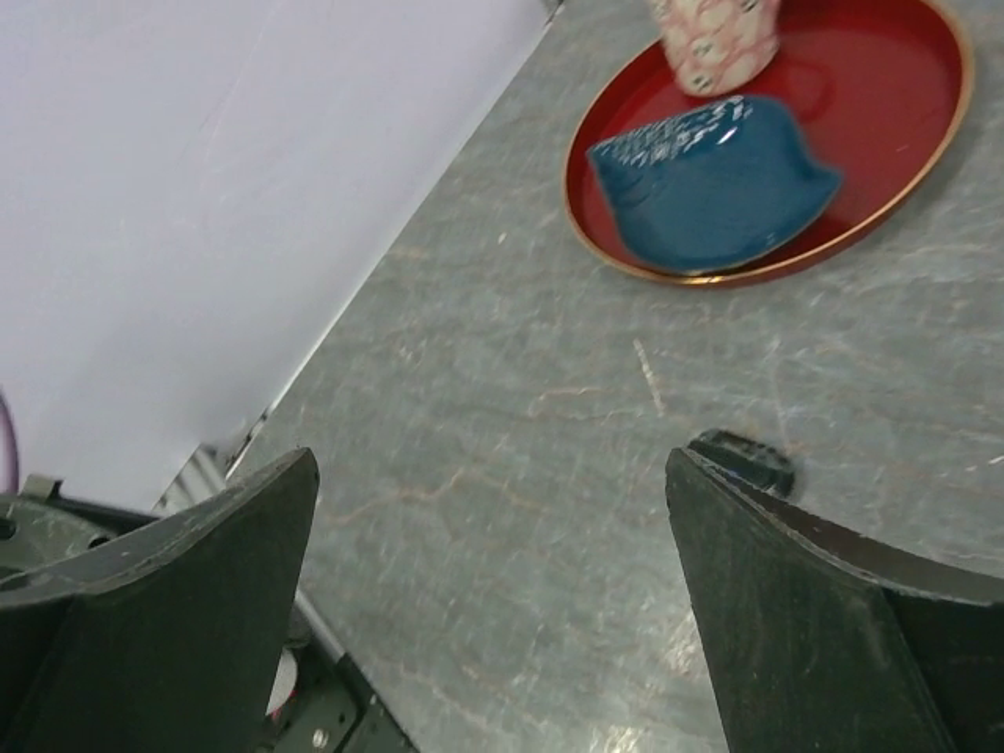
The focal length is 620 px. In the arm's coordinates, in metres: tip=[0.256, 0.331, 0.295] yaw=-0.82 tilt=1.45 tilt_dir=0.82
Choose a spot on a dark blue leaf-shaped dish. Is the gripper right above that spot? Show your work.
Dark blue leaf-shaped dish: at (716, 184)
Spot straight below the gripper: (741, 634)
Offset right in the image ≈ 0.057 m (measured in the arm's xy plane; from this camera angle, the point appears left of the landing spot)
Offset up in the image ≈ 0.316 m
Image right, in the arm's axes = (cos(yaw), sin(yaw)) = (cos(-0.82), sin(-0.82)) = (0.682, -0.731)
Image up, in the arm's axes = (-sin(yaw), cos(yaw)) = (0.731, 0.682)
Move = offset right * image right + offset up * image up = 0.057 * (0.682, -0.731) + 0.316 * (0.731, 0.682) = (0.270, 0.174) m
New position = tip + move = (0.256, 0.331) + (0.270, 0.174) = (0.526, 0.505) m
Length of the move = sqrt(0.270^2 + 0.174^2) = 0.321 m
Lined up (within 0.02 m)? 0.321 >= 0.02, so no
